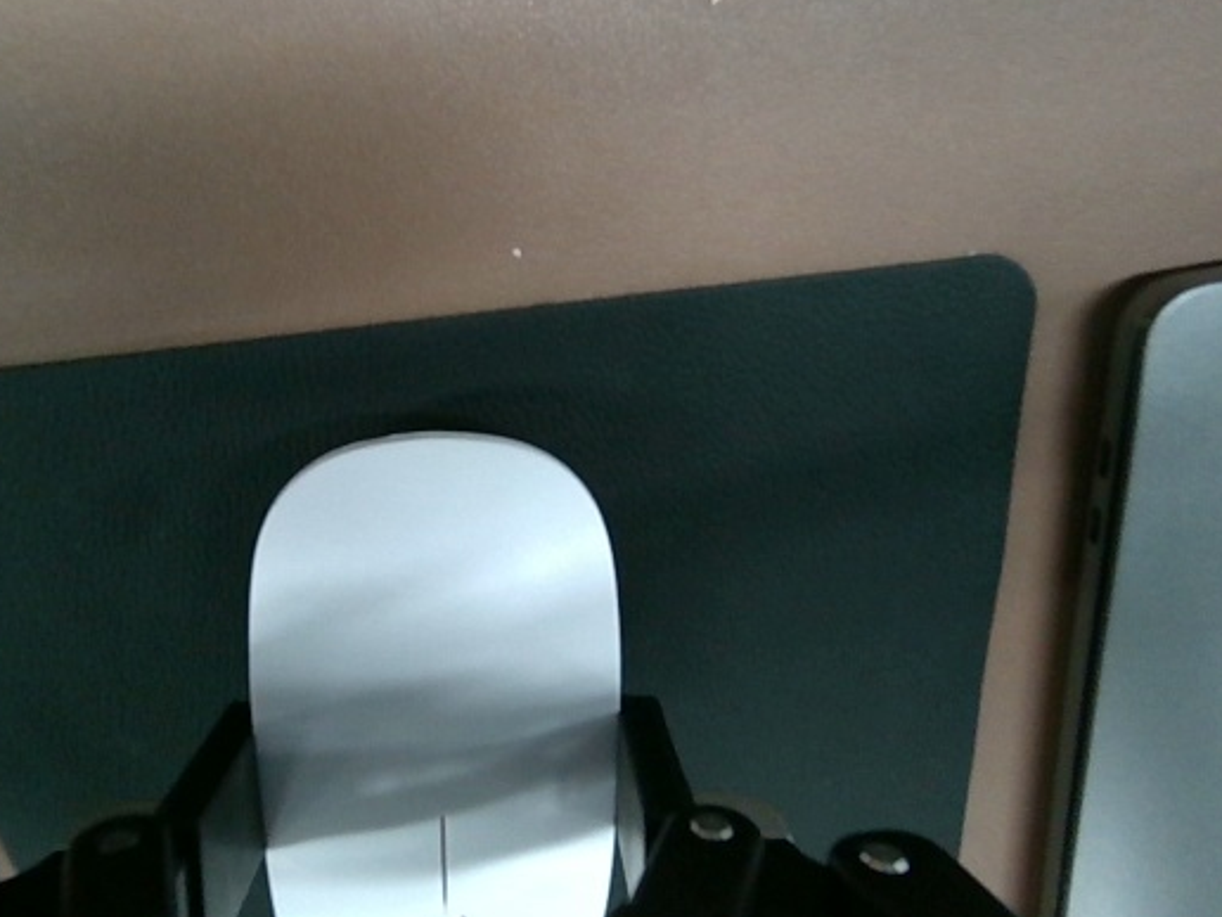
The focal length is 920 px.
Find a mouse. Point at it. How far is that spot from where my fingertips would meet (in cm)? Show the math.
Where the fingertips would meet: at (444, 741), depth ≈ 16.4 cm
Mouse: at (439, 643), depth ≈ 14.5 cm
Ahead = object depth - fingertip depth = 14.5 - 16.4 = -1.9 cm
Right of the fingertips ≈ 0.0 cm
Down from the fingertips ≈ -2.3 cm
Total distance = sqrt(ahead^2 + right^2 + down^2) = sqrt((-1.9)^2 + 0.0^2 + (-2.3)^2) = 3.0 cm
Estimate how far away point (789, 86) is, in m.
0.146
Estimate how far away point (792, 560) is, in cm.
18.0
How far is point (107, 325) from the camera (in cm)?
15.0
